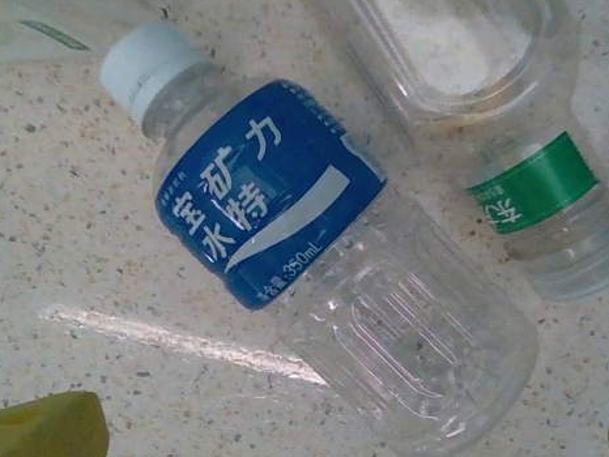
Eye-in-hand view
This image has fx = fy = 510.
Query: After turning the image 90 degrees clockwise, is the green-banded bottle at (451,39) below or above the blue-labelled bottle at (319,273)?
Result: Below.
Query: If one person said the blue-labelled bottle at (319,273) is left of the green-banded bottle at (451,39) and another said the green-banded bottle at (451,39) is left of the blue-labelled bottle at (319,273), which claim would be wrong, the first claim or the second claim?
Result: The second claim.
